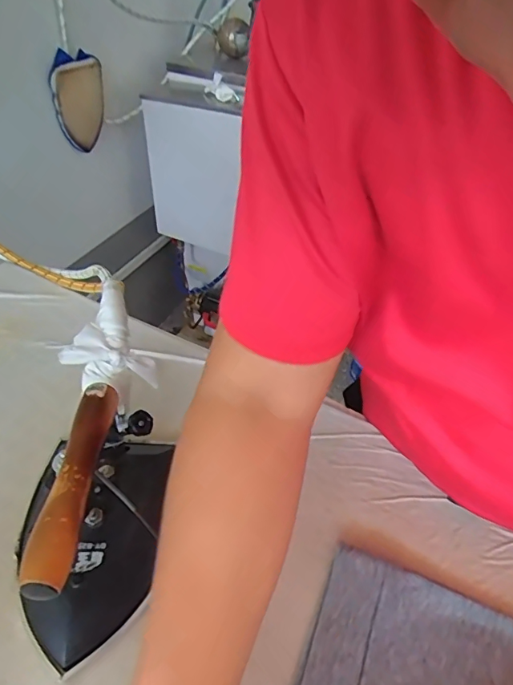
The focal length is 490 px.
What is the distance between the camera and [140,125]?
1.09 meters

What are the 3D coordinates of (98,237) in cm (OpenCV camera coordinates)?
(-37.9, -25.4, 117.3)

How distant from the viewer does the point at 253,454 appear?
30.0 centimetres

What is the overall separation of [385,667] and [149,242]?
115.9 cm

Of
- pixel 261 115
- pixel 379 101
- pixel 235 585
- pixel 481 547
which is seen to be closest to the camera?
pixel 379 101

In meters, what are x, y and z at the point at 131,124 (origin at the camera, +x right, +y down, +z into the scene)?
(-0.279, -0.488, 1.091)

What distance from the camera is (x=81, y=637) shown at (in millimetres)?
365

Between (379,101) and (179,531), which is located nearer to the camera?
(379,101)

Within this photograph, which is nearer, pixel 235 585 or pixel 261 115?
pixel 261 115

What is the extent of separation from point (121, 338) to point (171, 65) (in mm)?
942

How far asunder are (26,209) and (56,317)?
375mm

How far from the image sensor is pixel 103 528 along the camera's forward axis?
1.341ft

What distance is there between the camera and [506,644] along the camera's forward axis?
1.240ft

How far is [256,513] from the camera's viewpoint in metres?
0.30

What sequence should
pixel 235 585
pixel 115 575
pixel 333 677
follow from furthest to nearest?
pixel 115 575 → pixel 333 677 → pixel 235 585

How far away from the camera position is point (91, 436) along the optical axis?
1.264 feet

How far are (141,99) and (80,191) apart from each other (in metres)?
0.24

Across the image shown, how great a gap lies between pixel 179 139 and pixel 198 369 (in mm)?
849

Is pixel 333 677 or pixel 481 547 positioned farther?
pixel 481 547

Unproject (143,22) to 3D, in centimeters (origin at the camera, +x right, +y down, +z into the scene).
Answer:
(-24.7, -70.0, 106.7)

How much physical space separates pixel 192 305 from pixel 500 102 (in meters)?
1.24

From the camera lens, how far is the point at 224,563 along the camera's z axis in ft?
0.92

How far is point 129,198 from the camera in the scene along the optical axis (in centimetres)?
118.3
